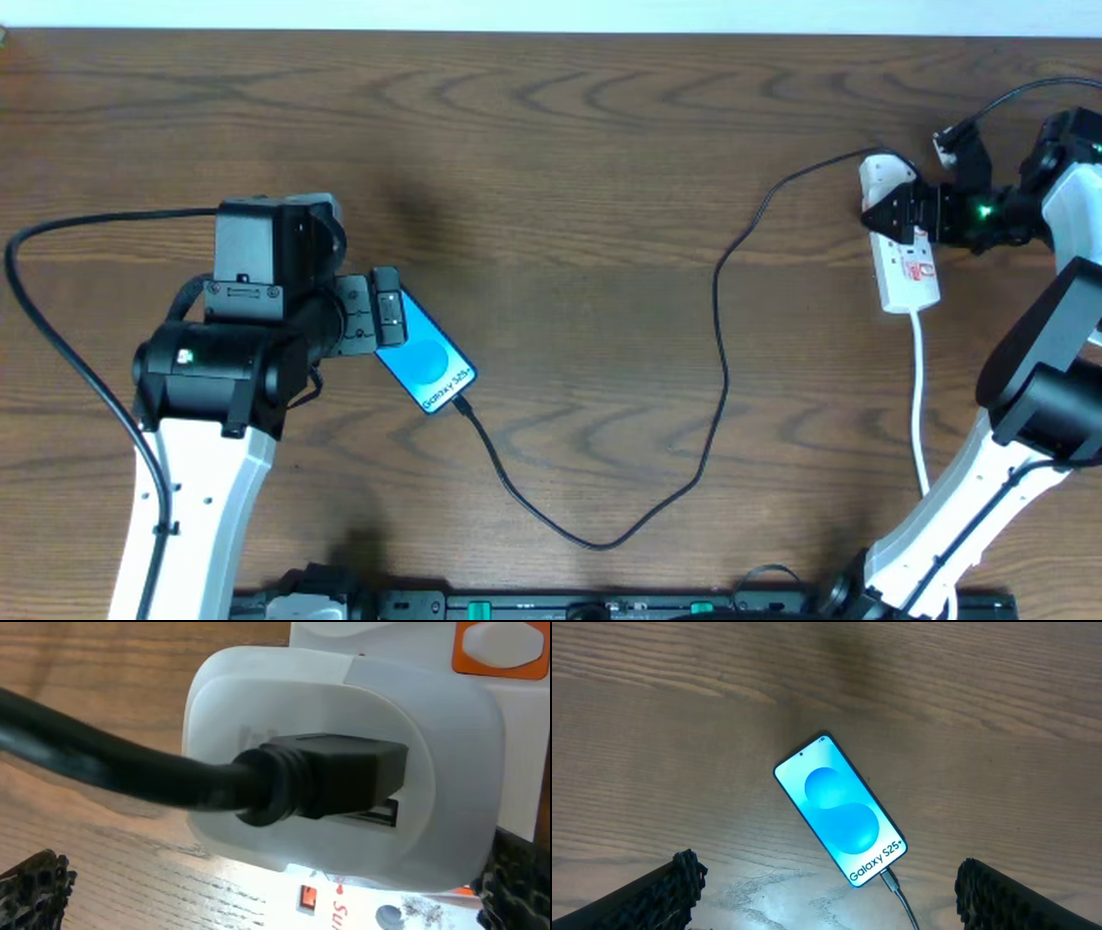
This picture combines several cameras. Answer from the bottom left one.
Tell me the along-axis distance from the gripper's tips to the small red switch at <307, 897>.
About 14 millimeters.

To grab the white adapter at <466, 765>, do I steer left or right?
Going by the photo, right.

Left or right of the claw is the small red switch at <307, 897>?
For the small red switch at <307, 897>, it's right.

